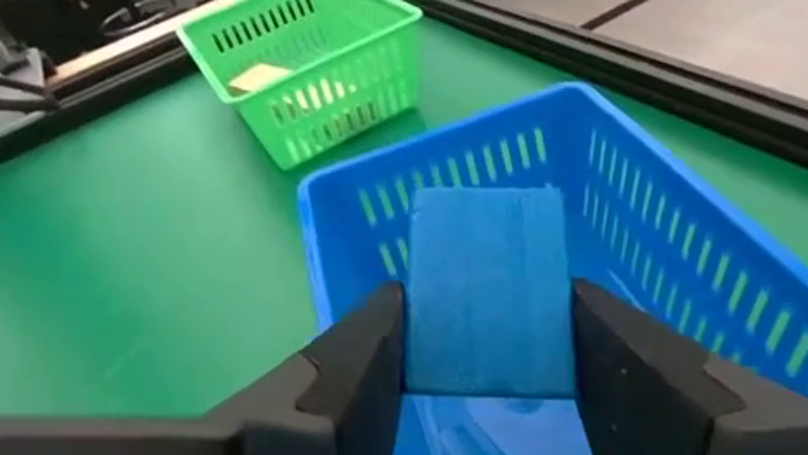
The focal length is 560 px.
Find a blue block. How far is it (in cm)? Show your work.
Location: (488, 284)
Edges: (489, 189), (489, 395)
Apparent size = 395 - 189 = 206 px
True size ≈ 3.8 cm
Depth = focal length * true size / apparent size = 560 * 3.8 / 206 = 10.3 cm
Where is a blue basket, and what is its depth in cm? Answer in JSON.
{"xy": [666, 244], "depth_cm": 17.1}
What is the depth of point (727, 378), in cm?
6.6
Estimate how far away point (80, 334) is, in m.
0.25
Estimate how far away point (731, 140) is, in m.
0.25
